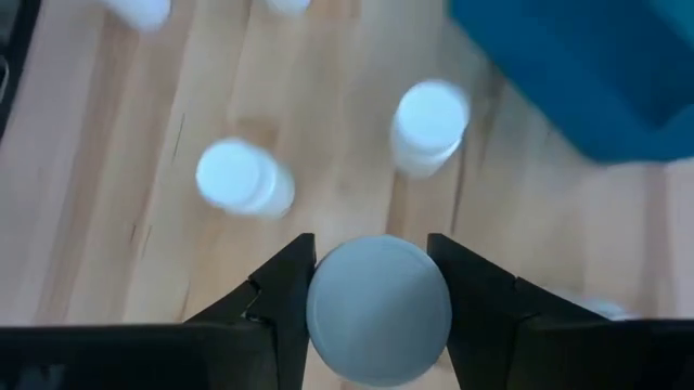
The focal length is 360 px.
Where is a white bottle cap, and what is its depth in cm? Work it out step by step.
Position in the image: (380, 299)
Edges: (307, 318), (450, 304)
Size in pixels = sqrt((450 - 307)^2 + (318 - 304)^2) = 144 px
True size ≈ 3.3 cm
Distance from the camera = focal length * true size / size in pixels = 360 * 3.3 / 144 = 8.2 cm
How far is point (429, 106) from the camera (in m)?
0.181
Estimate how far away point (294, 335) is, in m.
0.075
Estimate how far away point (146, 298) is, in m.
0.255
